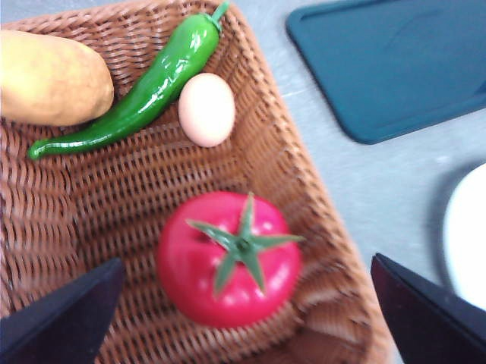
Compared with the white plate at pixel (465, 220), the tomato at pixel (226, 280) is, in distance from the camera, closer.
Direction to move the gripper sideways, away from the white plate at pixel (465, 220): left.
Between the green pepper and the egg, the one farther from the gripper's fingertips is the green pepper.
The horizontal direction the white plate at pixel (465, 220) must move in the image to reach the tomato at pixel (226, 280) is left.
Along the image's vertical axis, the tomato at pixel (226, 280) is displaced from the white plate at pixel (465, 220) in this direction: down.
